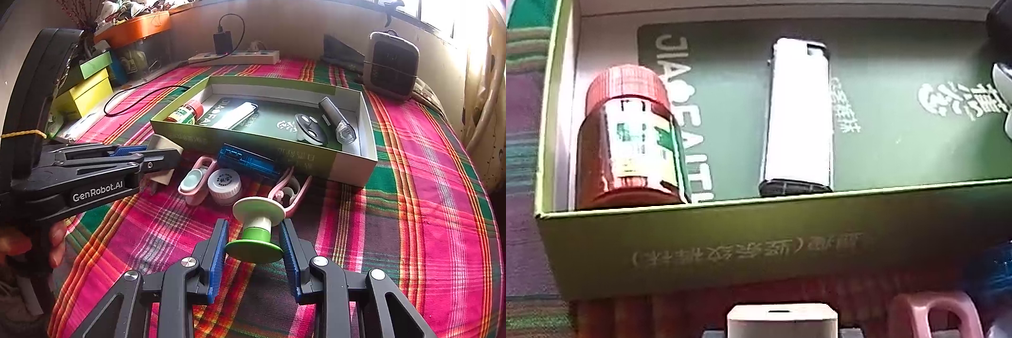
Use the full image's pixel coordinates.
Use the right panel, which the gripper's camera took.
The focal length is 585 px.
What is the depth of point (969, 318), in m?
0.138
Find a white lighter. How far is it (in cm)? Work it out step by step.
Pixel: (799, 117)
Edges: (767, 116), (833, 121)
Size in the image = sqrt((833 - 767)^2 + (121 - 116)^2) = 66 px
Real size: about 2.2 cm
Depth = focal length * real size / size in the image = 585 * 2.2 / 66 = 19.5 cm
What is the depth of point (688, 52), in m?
0.226
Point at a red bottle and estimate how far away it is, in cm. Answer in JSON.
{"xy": [631, 151], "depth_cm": 14.4}
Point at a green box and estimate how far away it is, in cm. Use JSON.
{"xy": [872, 241], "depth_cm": 15.6}
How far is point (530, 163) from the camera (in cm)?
18.3
